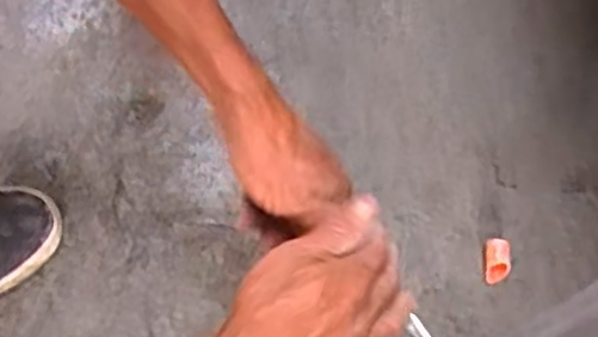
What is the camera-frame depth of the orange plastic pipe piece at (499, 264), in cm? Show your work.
Edge pixels: (497, 237), (497, 284)
True span across the line of sight ≈ 4.1 cm
Span in the image = 284 − 237 = 47 px
Focal length ≈ 770 px
Distance = focal length × true span ÷ span in the image = 770 × 4.1 ÷ 47 = 67.2 cm
